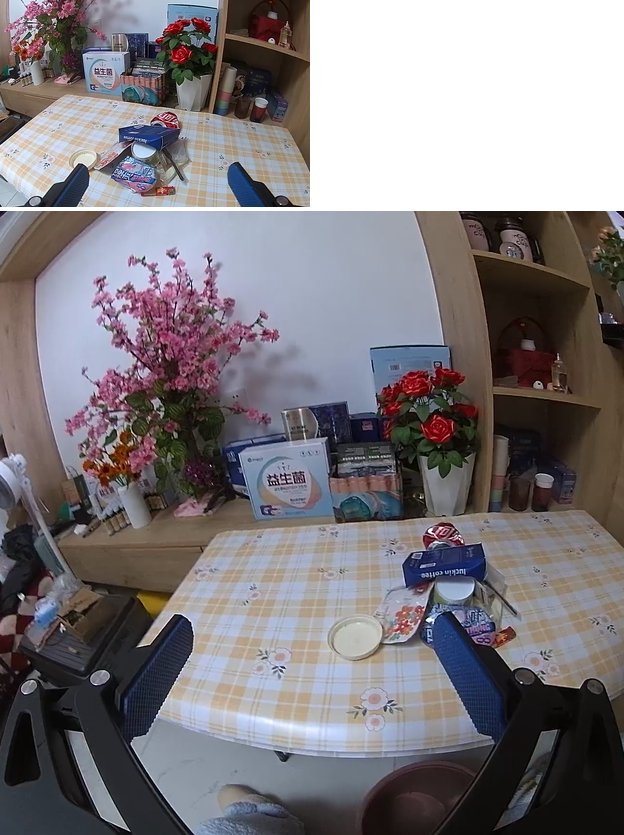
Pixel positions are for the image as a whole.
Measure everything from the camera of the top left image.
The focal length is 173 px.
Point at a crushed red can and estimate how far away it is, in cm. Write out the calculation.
Location: (165, 118)
Opposite edges: (153, 117), (178, 121)
Size in the image = √((178 − 153)² + (121 − 117)²) = 25 px
Physical size ≈ 9.4 cm
Distance from the camera = focal length × physical size ÷ size in the image = 173 × 9.4 ÷ 25 = 65.0 cm
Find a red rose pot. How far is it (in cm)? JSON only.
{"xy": [191, 89], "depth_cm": 72.9}
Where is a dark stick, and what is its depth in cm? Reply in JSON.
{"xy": [175, 167], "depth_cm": 45.9}
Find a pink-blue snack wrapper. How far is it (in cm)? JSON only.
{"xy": [134, 174], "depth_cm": 41.9}
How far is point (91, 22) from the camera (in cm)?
103.4
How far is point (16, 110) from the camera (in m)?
1.21
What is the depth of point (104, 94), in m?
0.95
